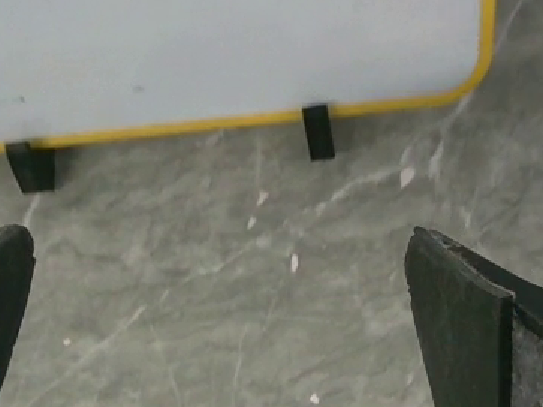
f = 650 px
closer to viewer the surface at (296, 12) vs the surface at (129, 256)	The surface at (296, 12).
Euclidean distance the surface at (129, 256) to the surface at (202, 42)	5 in.
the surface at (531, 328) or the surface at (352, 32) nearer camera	The surface at (531, 328).
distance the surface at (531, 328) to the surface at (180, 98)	10 in.
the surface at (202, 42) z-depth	12 in.
